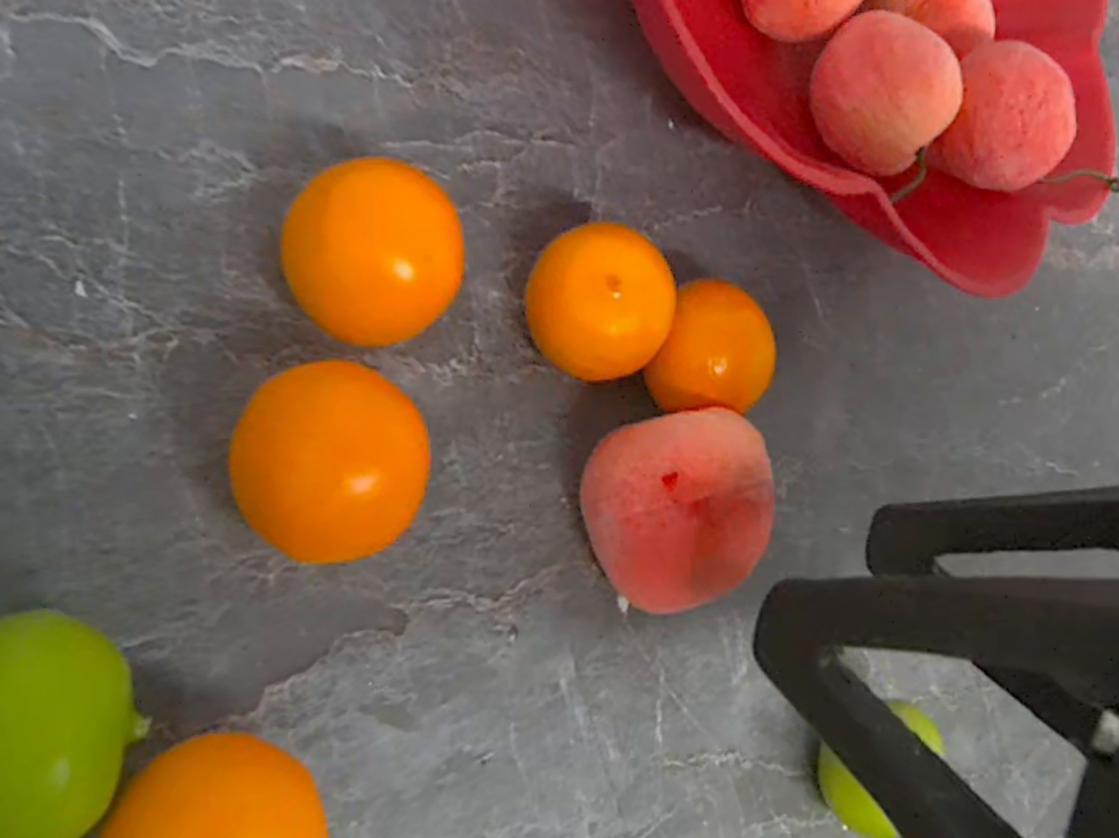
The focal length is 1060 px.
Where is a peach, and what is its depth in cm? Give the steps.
Position in the image: (680, 471)
Edges: (658, 417), (704, 602)
Size in the image = sqrt((704 - 658)^2 + (602 - 417)^2) = 191 px
Actual size: about 3.9 cm
Depth = focal length * actual size / size in the image = 1060 * 3.9 / 191 = 21.6 cm
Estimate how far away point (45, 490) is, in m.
0.17
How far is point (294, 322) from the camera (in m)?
0.20
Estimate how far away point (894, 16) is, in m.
0.30
